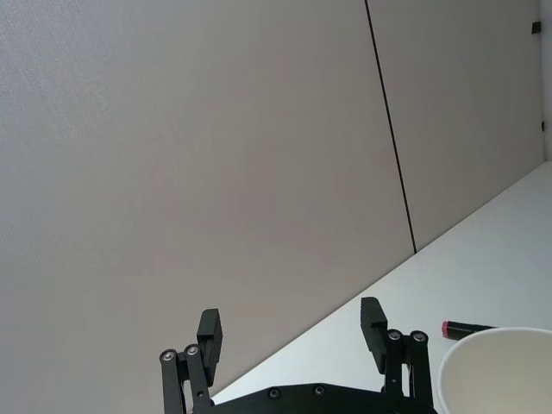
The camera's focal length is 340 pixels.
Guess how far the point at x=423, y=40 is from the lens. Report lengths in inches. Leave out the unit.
18
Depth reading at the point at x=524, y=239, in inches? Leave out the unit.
19
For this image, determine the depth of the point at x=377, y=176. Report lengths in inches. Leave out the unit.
18
